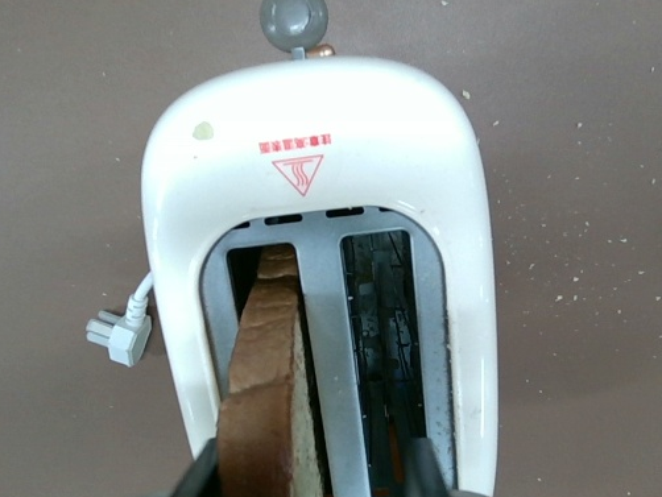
In the left-right direction, how far is the bread slice from the fingers, in cm? -> Roughly 1.1 centimeters to the left.
